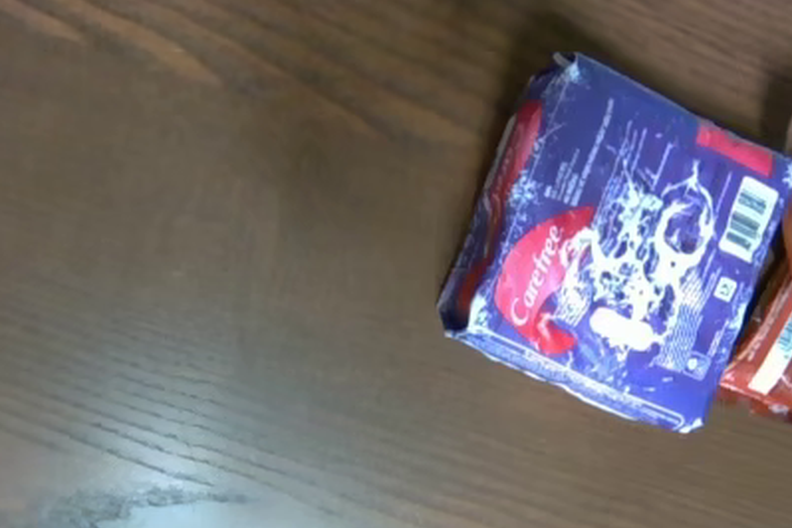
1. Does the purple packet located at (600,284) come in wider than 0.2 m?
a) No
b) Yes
a)
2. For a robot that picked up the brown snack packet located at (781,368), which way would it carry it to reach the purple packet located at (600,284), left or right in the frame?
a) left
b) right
a)
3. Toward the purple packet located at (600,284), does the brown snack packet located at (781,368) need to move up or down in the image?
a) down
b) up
b)
